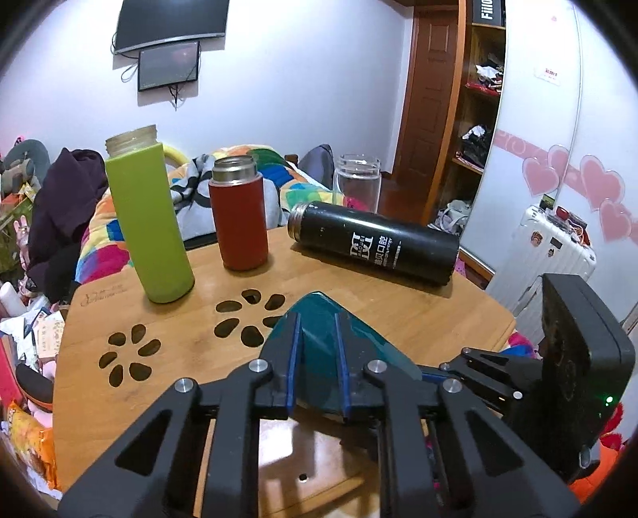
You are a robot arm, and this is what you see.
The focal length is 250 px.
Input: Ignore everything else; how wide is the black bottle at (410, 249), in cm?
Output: About 5.7 centimetres.
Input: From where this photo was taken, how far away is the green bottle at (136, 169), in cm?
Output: Maybe 15.6 centimetres.
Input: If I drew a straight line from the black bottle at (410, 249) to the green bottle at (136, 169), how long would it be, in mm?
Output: Estimated: 284 millimetres.
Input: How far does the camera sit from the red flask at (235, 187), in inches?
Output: Maybe 9.0 inches.
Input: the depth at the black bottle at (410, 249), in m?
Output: Close to 0.257 metres.
